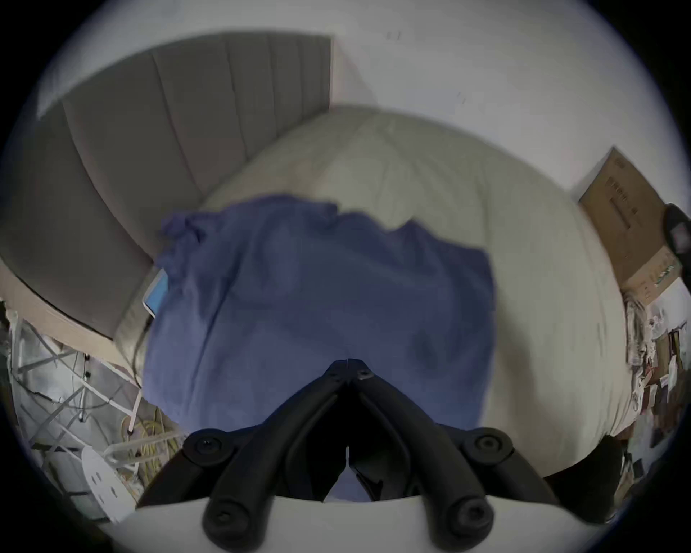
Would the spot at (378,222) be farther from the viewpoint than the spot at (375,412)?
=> yes
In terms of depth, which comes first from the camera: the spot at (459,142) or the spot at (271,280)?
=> the spot at (271,280)
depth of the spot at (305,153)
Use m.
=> 0.405 m
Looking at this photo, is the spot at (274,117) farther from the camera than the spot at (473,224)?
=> yes
